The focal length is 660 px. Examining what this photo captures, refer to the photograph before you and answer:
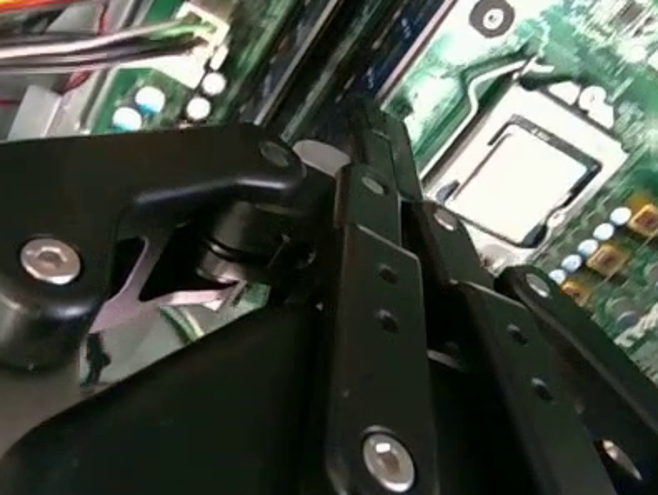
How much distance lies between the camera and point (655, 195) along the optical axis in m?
0.211

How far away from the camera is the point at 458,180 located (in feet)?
0.656

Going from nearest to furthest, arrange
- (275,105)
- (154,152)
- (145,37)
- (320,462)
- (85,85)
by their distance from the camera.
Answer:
(320,462), (154,152), (145,37), (275,105), (85,85)

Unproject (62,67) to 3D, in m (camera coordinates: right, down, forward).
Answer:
(-0.054, -0.036, 0.130)

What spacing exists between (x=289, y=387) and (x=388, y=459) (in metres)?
0.017

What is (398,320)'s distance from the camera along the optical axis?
3.45 inches

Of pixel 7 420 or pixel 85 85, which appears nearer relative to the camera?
pixel 7 420

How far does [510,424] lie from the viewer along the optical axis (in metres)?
0.082

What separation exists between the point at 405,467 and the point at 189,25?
0.114 metres

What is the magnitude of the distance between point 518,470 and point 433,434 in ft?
0.041

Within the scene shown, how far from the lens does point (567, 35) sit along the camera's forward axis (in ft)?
0.583

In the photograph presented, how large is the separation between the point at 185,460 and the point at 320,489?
1.3 cm

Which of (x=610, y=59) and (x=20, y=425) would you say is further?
(x=610, y=59)

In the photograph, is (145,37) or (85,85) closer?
(145,37)

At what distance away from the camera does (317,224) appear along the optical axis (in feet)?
0.393

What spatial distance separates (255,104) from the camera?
16.9 cm

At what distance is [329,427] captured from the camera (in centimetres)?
6.8

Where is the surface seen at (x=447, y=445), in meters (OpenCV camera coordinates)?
(0.014, 0.024, 0.083)

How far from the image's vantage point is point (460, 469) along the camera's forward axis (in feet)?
0.264

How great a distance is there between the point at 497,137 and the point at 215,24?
0.291 feet

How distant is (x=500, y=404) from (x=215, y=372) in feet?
0.118

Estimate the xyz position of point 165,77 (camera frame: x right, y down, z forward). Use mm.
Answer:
(-45, -46, 176)

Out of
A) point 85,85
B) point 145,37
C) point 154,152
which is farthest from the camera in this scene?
point 85,85
